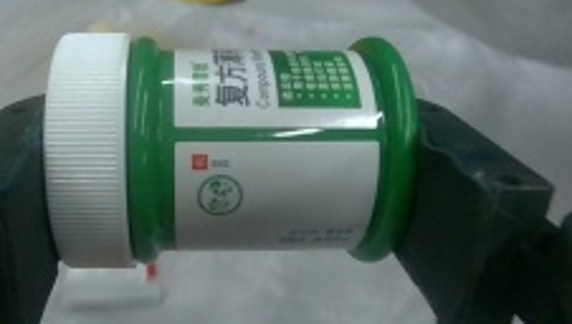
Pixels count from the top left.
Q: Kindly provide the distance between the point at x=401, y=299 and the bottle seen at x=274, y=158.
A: ~6.0 in
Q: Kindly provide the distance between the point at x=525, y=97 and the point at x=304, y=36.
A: ~4.5 in
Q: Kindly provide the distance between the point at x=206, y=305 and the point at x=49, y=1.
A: ~7.0 in
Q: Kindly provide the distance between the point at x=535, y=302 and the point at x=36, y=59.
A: ~9.4 in
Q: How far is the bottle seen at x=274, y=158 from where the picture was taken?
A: ~3.0 in
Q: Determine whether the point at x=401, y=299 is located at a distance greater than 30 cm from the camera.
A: Nope
